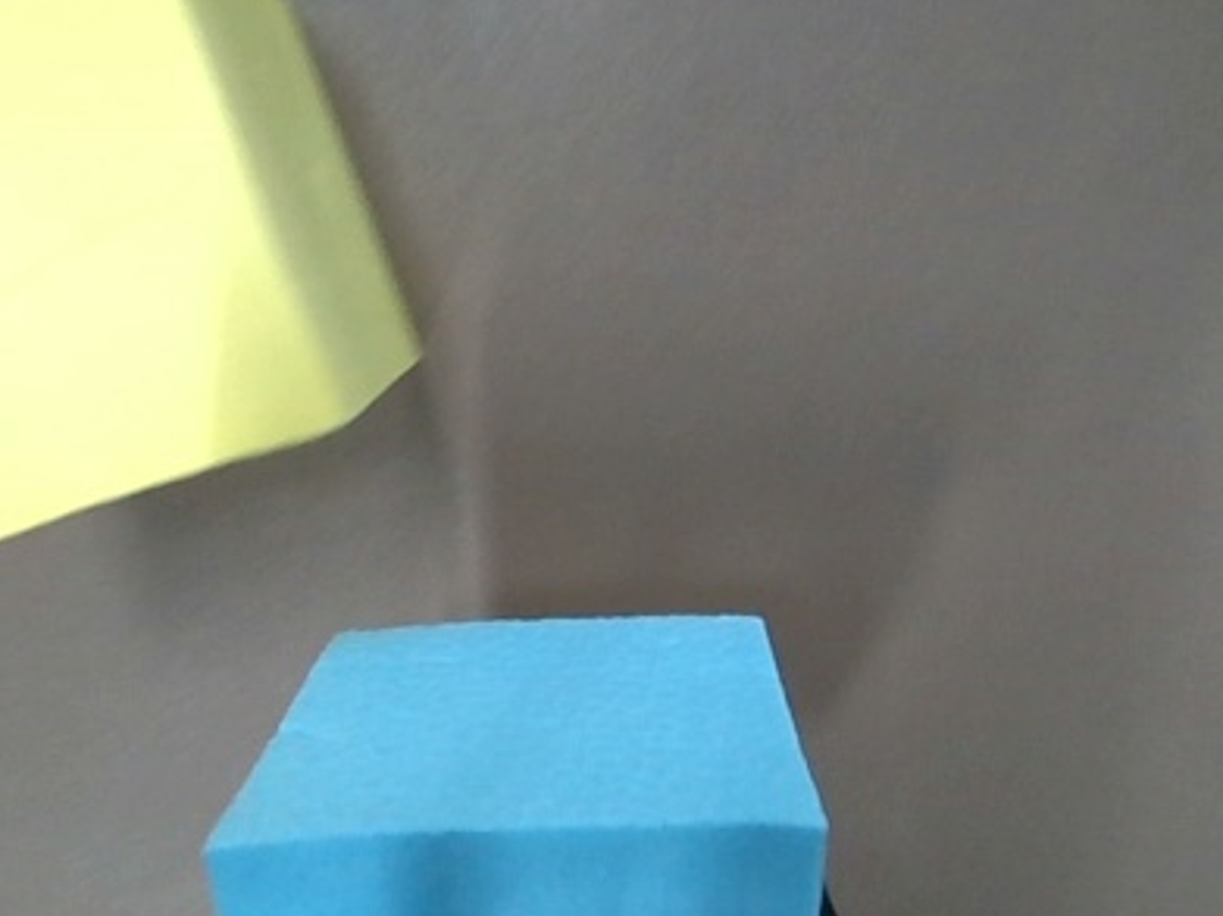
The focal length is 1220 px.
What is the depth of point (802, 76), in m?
0.197
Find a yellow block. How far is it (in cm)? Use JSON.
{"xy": [51, 220], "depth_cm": 14.1}
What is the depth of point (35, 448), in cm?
14.7
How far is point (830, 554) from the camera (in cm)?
21.2
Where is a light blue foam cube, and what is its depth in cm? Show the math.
Position in the image: (517, 851)
Opposite edges: (217, 898), (817, 898)
Span in the image = 817 − 217 = 600 px
Actual span ≈ 5.7 cm
Distance = focal length × actual span ÷ span in the image = 1220 × 5.7 ÷ 600 = 11.6 cm
